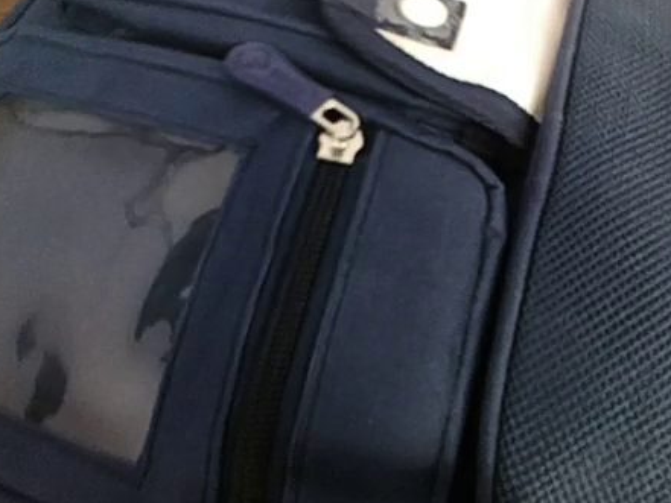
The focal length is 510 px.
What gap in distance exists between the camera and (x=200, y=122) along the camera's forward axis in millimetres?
123

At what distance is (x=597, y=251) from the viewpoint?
104 mm

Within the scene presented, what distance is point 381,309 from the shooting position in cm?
10.9

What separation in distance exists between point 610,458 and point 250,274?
0.09 m

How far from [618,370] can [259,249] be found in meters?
0.08

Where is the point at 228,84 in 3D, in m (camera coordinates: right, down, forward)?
(-0.028, -0.043, 0.125)

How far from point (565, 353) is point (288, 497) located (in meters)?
0.07

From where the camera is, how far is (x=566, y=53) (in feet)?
0.41

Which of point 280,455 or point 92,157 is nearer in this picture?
point 280,455

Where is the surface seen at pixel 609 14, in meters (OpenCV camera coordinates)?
(0.079, -0.073, 0.126)

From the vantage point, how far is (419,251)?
11.3cm

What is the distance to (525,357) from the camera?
0.329ft

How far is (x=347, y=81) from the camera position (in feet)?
0.41

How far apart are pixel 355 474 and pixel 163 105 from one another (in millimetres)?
100

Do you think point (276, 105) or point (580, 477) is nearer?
point (580, 477)

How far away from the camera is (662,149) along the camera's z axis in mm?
109

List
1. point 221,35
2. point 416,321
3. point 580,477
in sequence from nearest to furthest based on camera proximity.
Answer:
1. point 580,477
2. point 416,321
3. point 221,35

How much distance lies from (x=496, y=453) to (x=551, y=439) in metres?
0.01

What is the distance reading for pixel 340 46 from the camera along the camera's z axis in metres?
0.13

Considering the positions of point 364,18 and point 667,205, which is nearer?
point 667,205

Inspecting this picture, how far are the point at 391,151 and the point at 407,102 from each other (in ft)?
0.05

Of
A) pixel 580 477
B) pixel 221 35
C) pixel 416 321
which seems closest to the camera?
pixel 580 477

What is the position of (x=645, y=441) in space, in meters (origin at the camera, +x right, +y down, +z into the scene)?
(0.062, 0.039, 0.085)
